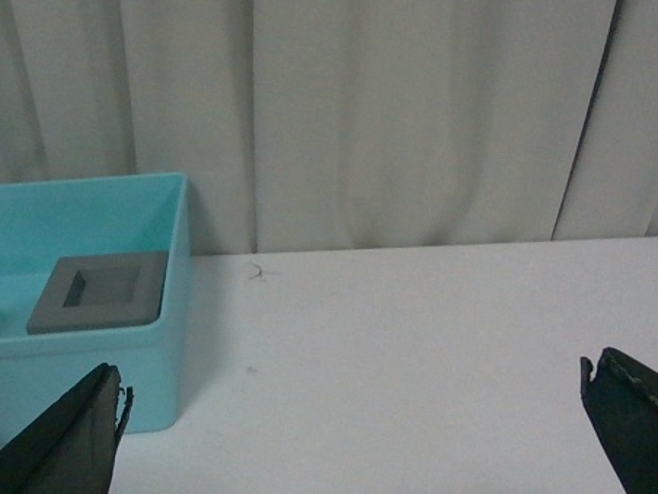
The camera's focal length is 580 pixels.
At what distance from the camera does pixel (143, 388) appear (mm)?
387
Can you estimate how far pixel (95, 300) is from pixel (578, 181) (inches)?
18.7
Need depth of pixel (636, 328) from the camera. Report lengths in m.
0.532
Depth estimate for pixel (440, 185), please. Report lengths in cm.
59.8
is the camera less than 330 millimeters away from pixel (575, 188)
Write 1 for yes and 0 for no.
0
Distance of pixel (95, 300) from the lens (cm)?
42.2
